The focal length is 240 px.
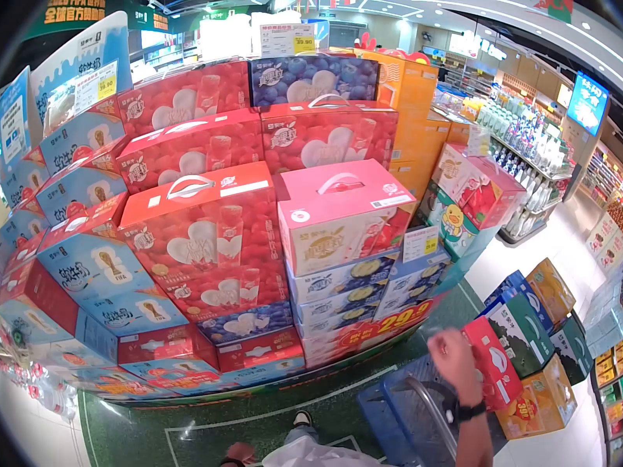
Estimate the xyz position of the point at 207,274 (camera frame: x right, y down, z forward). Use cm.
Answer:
(-24.7, 9.4, 52.7)

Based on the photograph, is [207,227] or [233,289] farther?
[233,289]

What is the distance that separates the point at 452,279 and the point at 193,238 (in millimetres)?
890

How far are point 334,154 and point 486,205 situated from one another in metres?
0.438

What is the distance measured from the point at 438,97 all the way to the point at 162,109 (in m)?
4.394

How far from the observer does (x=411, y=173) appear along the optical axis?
2.333ft

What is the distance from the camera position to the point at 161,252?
16.97 inches

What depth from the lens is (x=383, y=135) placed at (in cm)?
54.0

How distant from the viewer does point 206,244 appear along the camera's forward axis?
465 millimetres

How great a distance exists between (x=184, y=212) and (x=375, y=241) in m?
0.388

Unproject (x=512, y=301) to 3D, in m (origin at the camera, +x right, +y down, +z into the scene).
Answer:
(0.632, 0.210, 0.536)

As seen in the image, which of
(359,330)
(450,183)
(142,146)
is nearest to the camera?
(142,146)

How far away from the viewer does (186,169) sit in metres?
0.443

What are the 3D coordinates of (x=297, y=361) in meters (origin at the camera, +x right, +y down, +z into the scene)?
(-0.062, 0.515, 0.869)

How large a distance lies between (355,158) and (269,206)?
258 mm

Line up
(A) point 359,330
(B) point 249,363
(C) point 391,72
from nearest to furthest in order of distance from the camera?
(C) point 391,72
(B) point 249,363
(A) point 359,330

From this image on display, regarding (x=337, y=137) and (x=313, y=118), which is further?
(x=337, y=137)

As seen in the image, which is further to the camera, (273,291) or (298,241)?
(273,291)

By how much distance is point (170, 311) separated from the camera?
1.872 feet

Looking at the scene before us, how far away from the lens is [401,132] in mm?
563

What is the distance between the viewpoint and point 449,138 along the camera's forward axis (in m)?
0.643

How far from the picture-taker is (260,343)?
80.7 cm

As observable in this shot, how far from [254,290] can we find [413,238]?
0.486 metres
